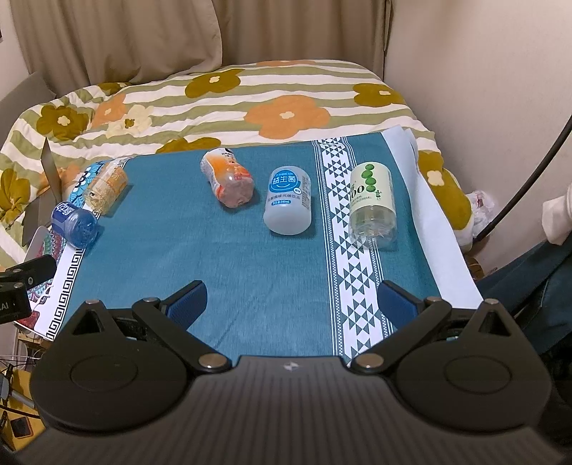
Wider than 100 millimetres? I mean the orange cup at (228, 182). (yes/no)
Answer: No.
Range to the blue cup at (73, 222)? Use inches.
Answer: 12.5
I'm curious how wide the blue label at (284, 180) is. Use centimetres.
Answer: 3.8
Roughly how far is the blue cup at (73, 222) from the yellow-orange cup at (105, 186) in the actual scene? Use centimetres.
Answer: 8.7
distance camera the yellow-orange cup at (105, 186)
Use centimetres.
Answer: 37.5
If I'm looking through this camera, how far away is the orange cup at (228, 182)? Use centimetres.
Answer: 35.3
